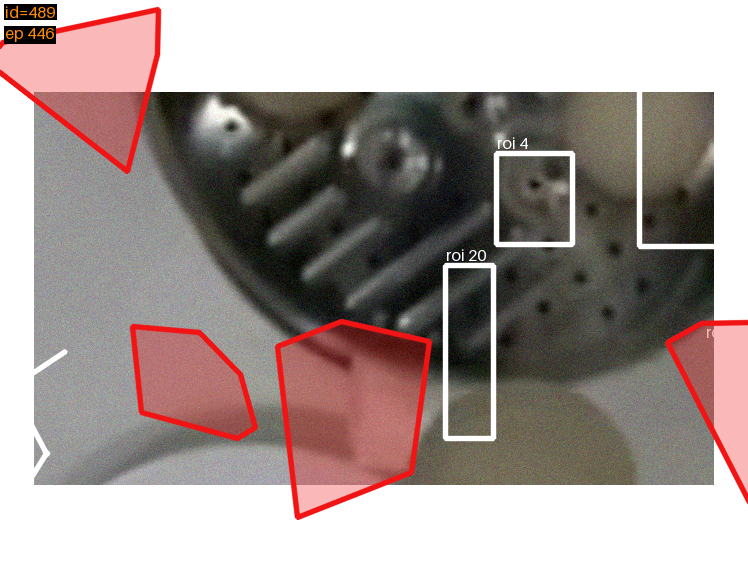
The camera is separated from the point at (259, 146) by 15.0 in.
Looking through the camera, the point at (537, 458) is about 8.4 in away.
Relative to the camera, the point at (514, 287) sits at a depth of 14.8 in.
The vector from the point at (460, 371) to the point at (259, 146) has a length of 6.0 in.
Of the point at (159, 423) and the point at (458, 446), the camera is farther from the point at (159, 423).
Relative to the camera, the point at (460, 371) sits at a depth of 12.1 in.
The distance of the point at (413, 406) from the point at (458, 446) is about 3.6 in.
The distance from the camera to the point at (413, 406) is 12.2 in.
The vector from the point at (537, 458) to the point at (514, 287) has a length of 6.7 in.
